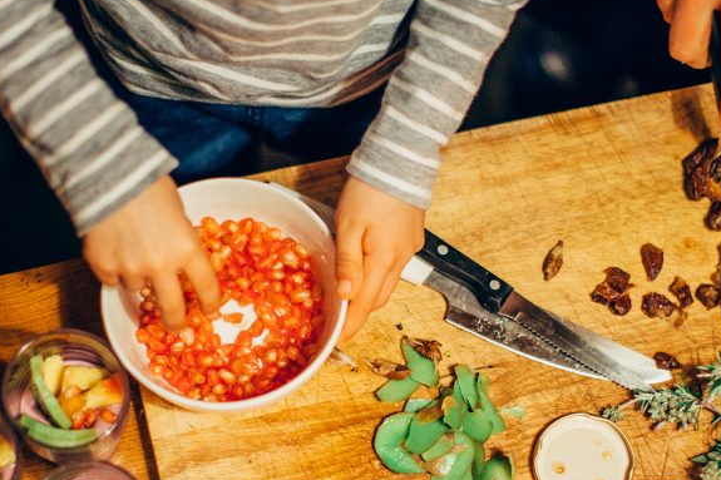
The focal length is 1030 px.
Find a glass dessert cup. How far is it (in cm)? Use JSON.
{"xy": [68, 396], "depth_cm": 56.8}
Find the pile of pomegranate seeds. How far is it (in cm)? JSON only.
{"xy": [247, 285], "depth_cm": 59.7}
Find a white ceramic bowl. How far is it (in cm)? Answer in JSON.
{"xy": [222, 208], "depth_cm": 60.8}
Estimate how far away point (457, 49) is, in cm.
56.6
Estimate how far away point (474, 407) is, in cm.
60.6
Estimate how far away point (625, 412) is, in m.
0.620
